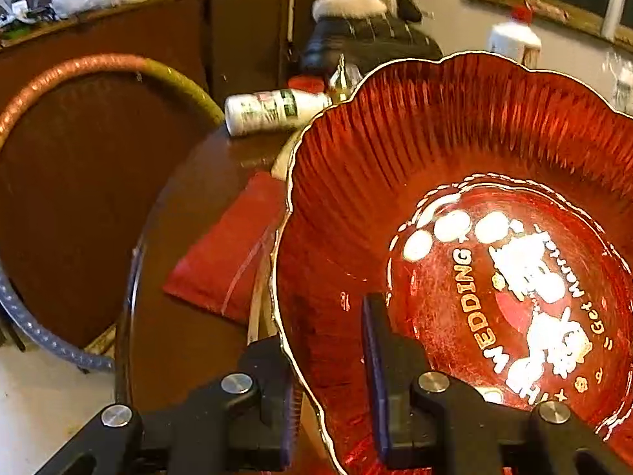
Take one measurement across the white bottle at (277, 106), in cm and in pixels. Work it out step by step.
True size ≈ 5.2 cm
Edges: (275, 90), (280, 129)
Size in pixels = √((280 − 275)² + (129 − 90)²) = 39 px
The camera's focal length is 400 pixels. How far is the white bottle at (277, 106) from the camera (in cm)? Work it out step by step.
Distance = focal length × true size ÷ size in pixels = 400 × 5.2 ÷ 39 = 53.3 cm
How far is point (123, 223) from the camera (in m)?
1.07
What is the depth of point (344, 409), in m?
0.10
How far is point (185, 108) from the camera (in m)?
1.16
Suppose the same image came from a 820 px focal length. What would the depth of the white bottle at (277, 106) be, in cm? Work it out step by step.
Distance = focal length × true size ÷ size in pixels = 820 × 5.2 ÷ 39 = 109.3 cm
